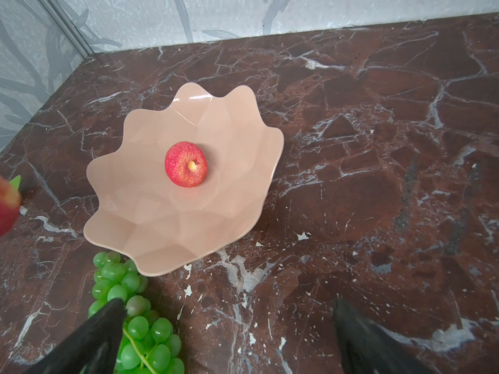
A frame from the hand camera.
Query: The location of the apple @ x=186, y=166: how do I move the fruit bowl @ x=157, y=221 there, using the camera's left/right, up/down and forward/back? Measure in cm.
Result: 3.9 cm right / 6.7 cm up / 0.4 cm back
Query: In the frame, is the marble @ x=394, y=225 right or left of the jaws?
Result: Right
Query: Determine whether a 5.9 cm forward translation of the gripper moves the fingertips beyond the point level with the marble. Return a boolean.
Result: False
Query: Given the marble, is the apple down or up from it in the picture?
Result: Up
